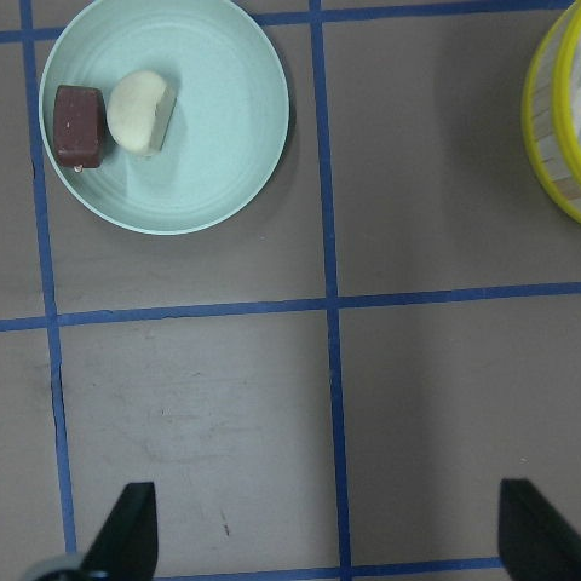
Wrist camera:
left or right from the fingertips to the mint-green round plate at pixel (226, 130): left
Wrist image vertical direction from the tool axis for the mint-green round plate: up
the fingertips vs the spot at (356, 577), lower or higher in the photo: higher
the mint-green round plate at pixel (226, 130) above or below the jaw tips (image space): above
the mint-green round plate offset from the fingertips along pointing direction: 32.5 cm
